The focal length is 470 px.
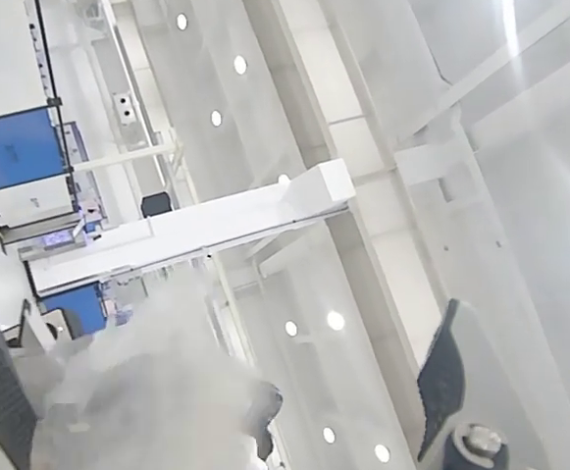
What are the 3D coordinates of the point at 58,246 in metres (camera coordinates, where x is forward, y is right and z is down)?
(6.257, -3.178, 0.142)

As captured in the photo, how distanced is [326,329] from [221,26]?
5128 millimetres

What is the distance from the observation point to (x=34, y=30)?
293.7 centimetres

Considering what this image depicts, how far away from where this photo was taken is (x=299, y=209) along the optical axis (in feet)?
23.928

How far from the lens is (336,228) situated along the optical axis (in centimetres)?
784.0

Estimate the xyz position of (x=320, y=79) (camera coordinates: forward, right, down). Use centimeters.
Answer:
(716.1, 49.2, -223.7)

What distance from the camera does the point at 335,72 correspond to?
7.277 meters

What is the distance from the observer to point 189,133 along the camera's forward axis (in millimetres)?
8033

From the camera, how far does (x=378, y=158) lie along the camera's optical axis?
24.025 feet

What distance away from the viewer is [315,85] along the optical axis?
712.6cm

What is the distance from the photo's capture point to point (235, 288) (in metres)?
8.181

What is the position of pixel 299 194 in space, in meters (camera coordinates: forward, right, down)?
(7.305, 0.217, -0.600)

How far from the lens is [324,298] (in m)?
7.593
